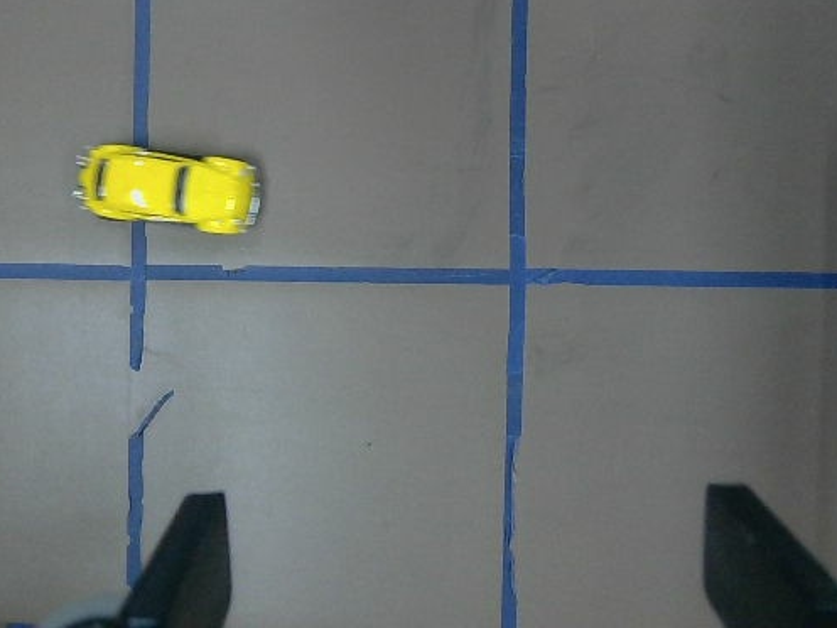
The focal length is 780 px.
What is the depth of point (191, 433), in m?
0.512
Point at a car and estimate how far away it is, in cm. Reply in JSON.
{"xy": [127, 181], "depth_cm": 48.6}
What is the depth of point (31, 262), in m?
0.514
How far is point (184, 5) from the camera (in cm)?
50.9
